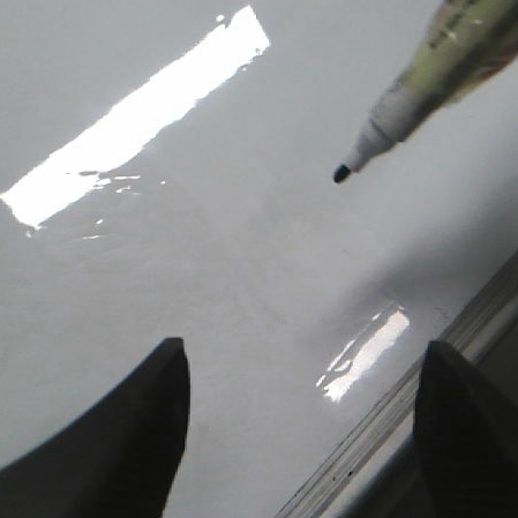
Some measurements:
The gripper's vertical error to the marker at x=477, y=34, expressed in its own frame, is 6.4 cm up.
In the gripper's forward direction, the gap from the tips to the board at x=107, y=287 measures 10.6 cm.
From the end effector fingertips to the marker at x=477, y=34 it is 10.1 cm.
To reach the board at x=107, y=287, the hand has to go left.
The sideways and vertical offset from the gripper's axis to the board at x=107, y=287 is 7.6 cm left and 3.3 cm down.
